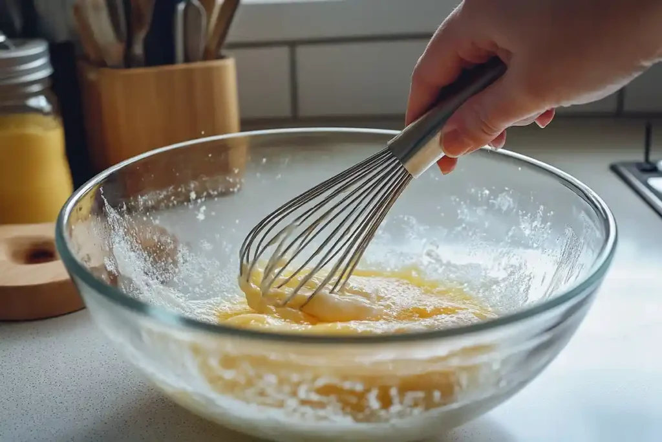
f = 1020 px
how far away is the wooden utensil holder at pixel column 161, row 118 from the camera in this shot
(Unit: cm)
82.9 cm

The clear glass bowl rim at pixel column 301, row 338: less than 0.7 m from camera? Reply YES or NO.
YES

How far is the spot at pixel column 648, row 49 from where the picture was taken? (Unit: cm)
54.1 cm

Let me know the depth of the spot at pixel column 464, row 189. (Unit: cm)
74.9 cm

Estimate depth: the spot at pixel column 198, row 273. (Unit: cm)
72.5 cm

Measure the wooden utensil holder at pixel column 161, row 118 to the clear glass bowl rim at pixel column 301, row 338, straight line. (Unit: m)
0.392 m

